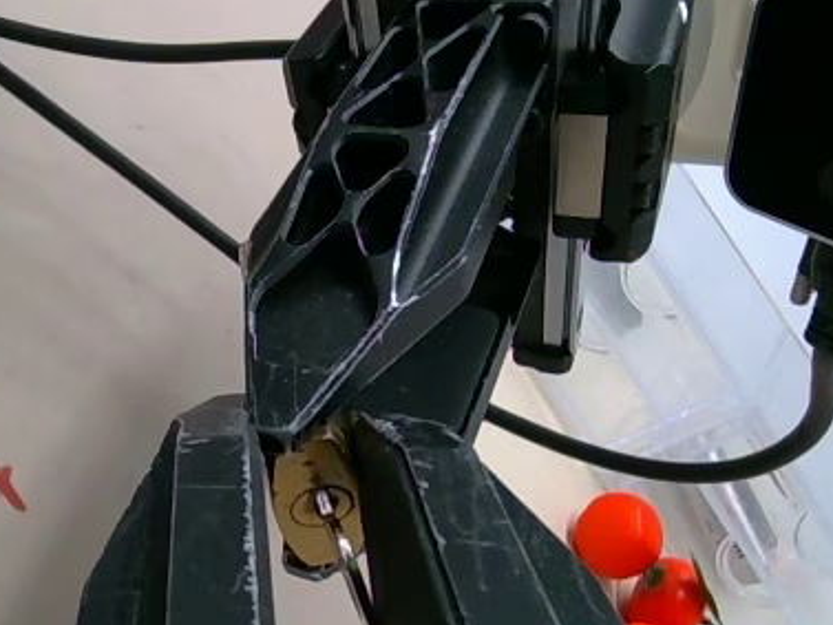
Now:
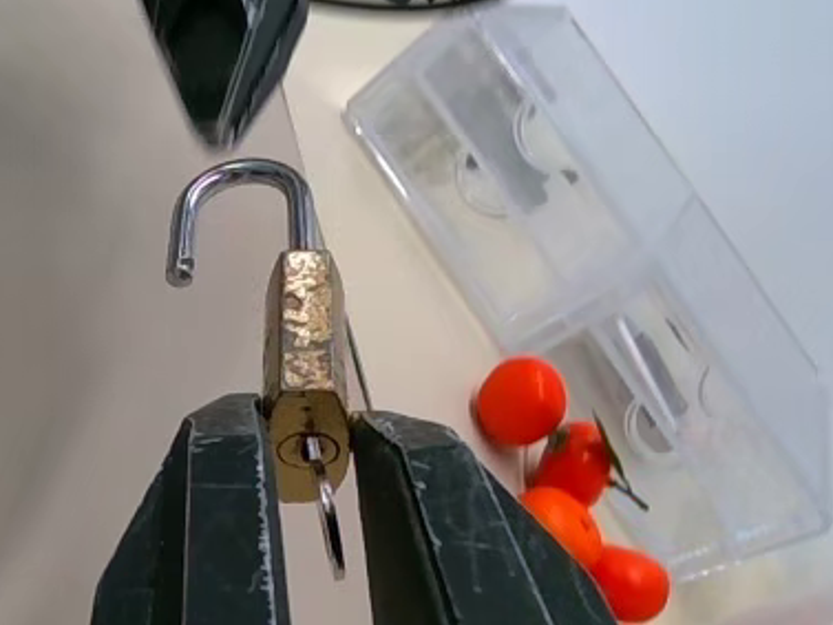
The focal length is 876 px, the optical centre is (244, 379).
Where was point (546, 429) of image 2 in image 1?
[643, 565]
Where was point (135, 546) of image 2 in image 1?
on the gripper
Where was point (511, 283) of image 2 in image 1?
[608, 415]
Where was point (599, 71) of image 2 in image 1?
[697, 206]
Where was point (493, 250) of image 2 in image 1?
[593, 382]
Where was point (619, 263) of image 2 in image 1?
[718, 405]
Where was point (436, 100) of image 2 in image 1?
hidden
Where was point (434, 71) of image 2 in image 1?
hidden
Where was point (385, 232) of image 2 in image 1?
hidden
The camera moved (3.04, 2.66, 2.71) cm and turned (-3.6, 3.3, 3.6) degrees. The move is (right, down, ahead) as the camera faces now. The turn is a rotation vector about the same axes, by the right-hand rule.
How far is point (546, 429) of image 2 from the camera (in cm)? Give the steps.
Match in image 1: (643, 565)
Lens distortion: small
Without the rotation = (643, 565) rotated by (3.6, -3.3, -3.6) degrees = (589, 482)
Shift in y = 482 - 429 = 53 px
Pixels from centre = 482 - 379 = 103 px
Depth = (focal length * move down - pixels from centre * move ahead) / shift = (876 * 2.66 - 103 * 2.71) / 53 = (2330.16 - 279.13) / 53 = 2051.03 / 53 = 38.7 cm
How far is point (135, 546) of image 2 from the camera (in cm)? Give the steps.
Match in image 1: it moves with the camera, so can't triangulate
Estimated depth ≈ 7.2 cm
